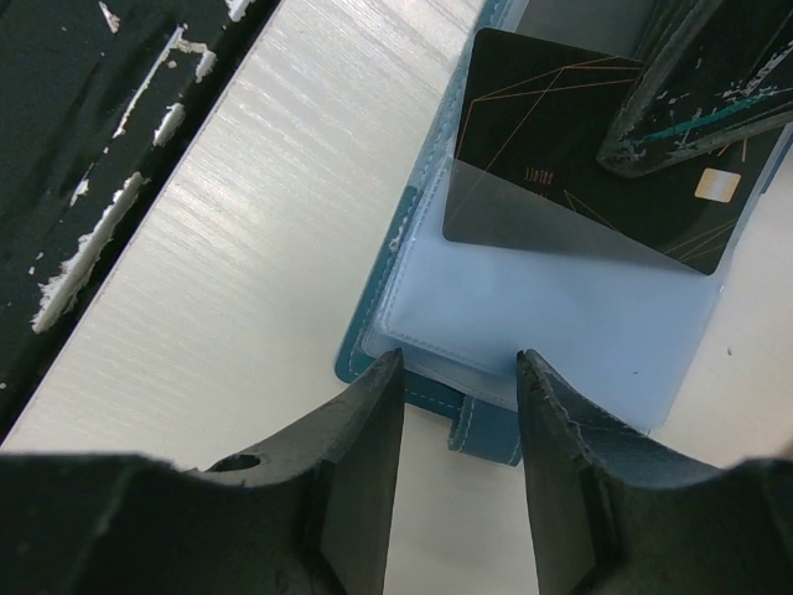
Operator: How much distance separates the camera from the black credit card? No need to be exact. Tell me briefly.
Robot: Looking through the camera, the black credit card is about 14 centimeters away.
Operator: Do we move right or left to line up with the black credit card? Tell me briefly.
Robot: Compared with the jaws, the black credit card is off to the right.
